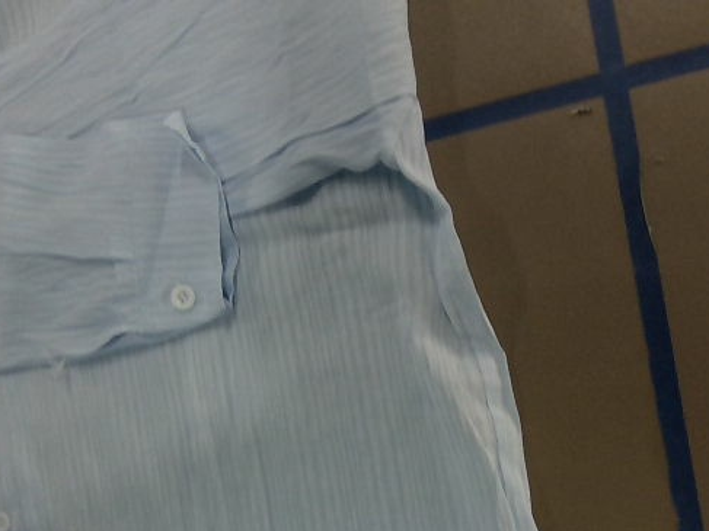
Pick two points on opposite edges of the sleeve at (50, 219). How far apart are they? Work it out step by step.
Actual span ≈ 12.3 cm
Edge pixels: (39, 138), (70, 360)
Span in pixels = √((70 − 39)² + (360 − 138)²) = 224 px
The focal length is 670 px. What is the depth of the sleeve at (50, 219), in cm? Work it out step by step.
Distance = focal length × actual span ÷ span in pixels = 670 × 12.3 ÷ 224 = 36.8 cm
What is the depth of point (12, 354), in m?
0.366
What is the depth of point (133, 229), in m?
0.347
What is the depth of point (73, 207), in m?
0.357
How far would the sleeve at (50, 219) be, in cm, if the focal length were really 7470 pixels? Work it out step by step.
Distance = focal length × actual span ÷ span in pixels = 7470 × 12.3 ÷ 224 = 410.2 cm
